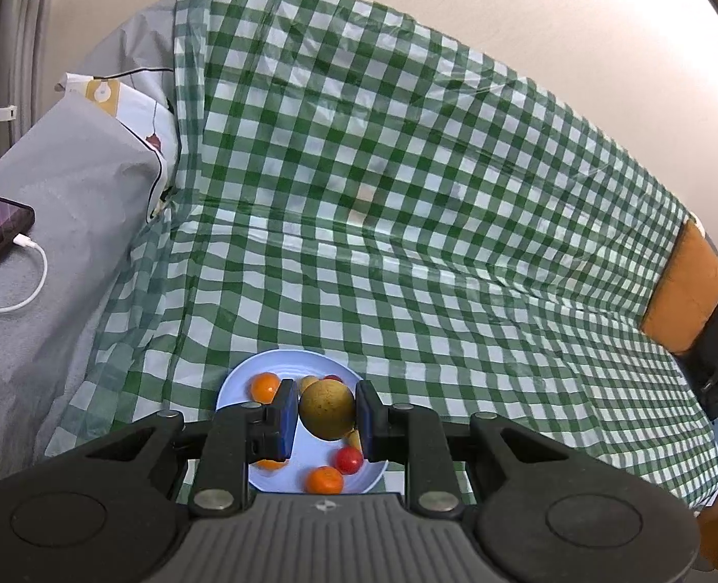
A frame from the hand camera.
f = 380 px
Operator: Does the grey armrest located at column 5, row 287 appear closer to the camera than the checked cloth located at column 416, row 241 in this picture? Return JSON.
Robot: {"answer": true}
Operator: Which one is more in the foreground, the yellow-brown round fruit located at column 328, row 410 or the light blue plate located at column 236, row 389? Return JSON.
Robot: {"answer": "yellow-brown round fruit"}
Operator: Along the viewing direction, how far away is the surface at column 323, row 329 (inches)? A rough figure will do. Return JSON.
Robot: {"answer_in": 21}
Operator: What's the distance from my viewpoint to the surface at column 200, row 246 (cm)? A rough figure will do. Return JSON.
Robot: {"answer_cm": 54}
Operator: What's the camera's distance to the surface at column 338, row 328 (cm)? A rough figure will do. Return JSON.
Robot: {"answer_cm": 54}
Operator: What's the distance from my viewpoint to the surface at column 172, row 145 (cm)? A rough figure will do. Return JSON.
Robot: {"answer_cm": 52}
